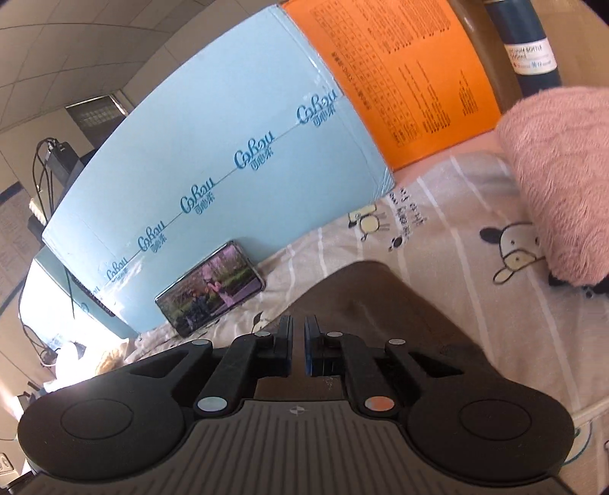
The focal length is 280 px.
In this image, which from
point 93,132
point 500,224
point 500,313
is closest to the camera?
point 500,313

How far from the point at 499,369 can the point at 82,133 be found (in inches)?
154.44

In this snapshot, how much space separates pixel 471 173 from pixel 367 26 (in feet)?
0.741

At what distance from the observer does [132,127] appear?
27.7 centimetres

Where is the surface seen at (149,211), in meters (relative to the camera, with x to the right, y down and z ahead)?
(-0.187, -0.054, 0.331)

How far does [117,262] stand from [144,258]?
5.1cm

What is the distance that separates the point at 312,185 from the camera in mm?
339

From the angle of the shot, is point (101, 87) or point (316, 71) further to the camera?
point (101, 87)

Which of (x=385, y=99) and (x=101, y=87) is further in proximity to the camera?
(x=101, y=87)

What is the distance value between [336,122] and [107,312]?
0.522m

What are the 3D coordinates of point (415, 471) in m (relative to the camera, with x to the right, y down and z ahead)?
(0.022, 0.039, 0.036)

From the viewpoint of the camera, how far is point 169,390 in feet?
0.192

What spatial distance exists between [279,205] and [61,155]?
38.8 centimetres

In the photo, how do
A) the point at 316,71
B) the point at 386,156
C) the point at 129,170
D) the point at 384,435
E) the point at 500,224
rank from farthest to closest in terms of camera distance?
1. the point at 386,156
2. the point at 129,170
3. the point at 316,71
4. the point at 500,224
5. the point at 384,435

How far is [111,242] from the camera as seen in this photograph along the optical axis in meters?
0.344

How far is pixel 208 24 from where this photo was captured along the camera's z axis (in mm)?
2813

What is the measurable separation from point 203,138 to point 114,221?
0.551 feet

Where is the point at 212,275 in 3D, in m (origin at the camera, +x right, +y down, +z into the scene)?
(-0.109, 0.029, 0.369)

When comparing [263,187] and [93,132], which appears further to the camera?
[93,132]

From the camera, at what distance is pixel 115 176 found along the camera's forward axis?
302 millimetres

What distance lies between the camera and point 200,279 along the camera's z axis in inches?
14.64

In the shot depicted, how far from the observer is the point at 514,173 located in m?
0.143

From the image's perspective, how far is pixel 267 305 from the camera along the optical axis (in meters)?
0.337
